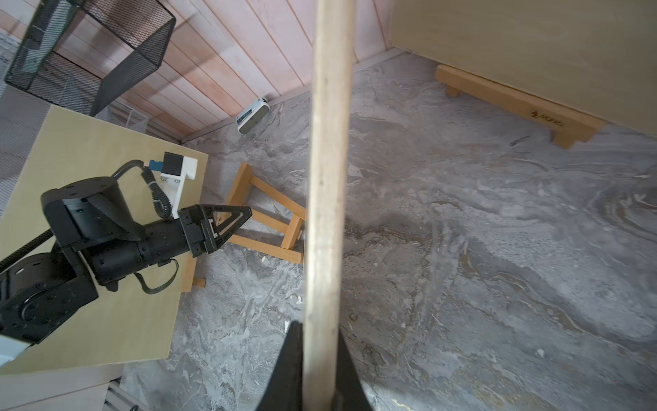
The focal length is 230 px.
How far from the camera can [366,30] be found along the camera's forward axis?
1.481 feet

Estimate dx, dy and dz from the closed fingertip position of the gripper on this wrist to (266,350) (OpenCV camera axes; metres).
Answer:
(-0.094, 0.212, 0.341)

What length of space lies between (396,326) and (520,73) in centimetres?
34.0

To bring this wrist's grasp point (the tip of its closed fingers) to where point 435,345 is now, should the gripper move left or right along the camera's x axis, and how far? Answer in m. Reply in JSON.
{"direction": "right", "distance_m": 0.159}

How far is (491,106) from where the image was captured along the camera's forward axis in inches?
13.48

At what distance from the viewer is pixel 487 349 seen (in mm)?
278

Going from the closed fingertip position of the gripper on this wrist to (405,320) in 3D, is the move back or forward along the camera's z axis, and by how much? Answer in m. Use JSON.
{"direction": "forward", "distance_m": 0.235}

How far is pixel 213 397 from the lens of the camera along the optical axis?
0.47 meters

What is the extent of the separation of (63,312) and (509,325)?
20.37 inches

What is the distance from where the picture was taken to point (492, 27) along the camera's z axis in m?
0.27

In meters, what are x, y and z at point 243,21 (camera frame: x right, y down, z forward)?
(-0.143, -0.340, 0.461)

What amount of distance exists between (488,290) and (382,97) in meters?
0.35

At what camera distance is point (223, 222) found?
0.36 meters

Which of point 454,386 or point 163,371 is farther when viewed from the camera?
point 163,371

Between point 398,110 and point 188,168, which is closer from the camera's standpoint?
point 188,168

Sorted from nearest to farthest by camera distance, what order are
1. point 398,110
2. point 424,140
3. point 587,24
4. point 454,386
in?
point 587,24 → point 454,386 → point 424,140 → point 398,110

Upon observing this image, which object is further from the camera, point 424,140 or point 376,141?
point 376,141

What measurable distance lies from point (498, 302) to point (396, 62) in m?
0.41

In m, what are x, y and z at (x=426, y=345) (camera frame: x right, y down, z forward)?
(0.150, 0.180, 0.310)

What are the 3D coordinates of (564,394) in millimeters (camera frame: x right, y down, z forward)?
(260, 186, 240)

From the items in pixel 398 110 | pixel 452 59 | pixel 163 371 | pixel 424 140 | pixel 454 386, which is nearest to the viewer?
pixel 454 386

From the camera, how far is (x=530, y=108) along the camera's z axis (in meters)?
0.28

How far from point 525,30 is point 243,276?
1.890 ft

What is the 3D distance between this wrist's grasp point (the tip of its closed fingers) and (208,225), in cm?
28.6

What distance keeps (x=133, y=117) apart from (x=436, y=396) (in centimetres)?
93.9

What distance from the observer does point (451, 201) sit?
338 mm

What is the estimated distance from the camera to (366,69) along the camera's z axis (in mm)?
485
